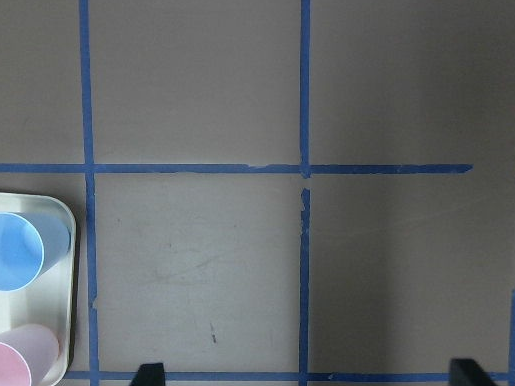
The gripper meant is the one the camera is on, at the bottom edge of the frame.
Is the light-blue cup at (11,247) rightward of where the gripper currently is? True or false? False
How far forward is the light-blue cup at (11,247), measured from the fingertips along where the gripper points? 333 millimetres
